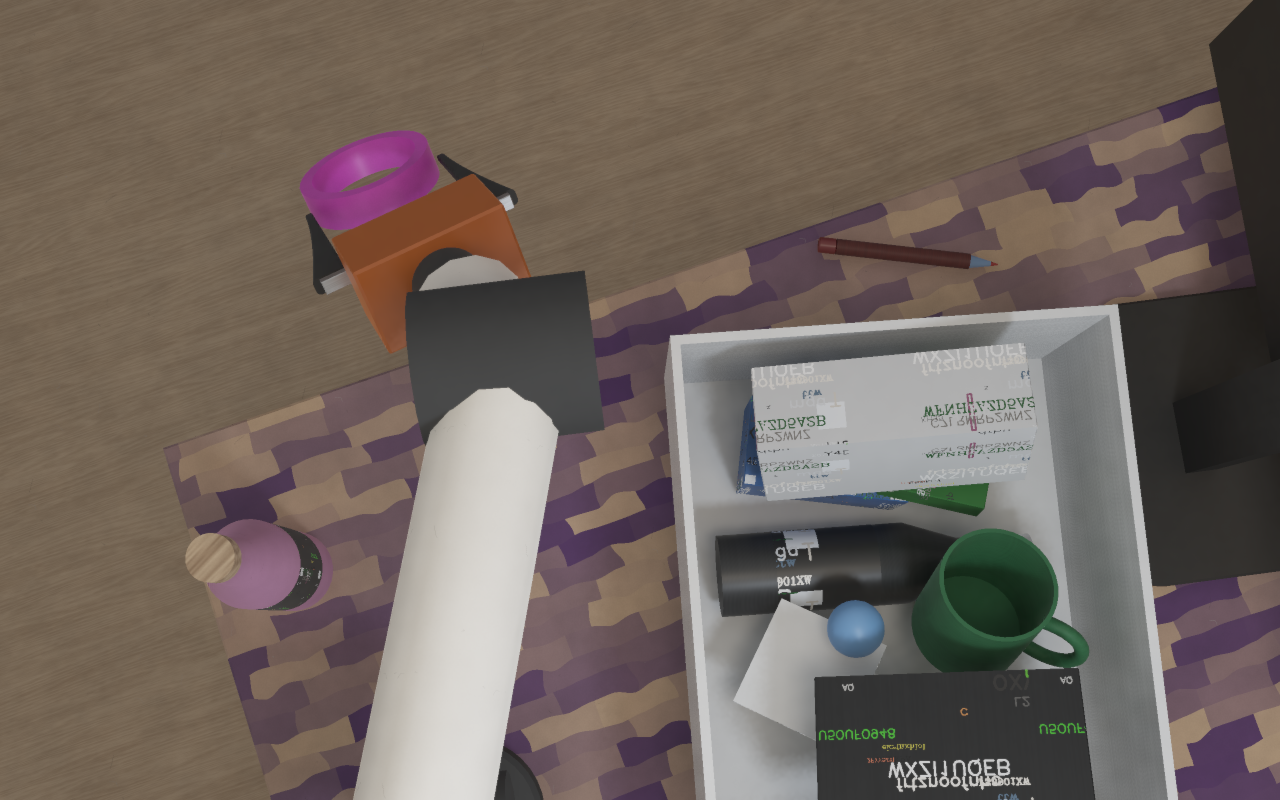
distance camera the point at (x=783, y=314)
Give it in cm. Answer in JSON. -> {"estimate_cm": 117.6}
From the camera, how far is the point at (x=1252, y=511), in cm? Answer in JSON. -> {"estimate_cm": 114.5}
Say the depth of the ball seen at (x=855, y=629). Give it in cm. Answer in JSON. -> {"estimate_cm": 103.0}
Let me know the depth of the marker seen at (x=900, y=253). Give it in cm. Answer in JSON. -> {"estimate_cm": 117.1}
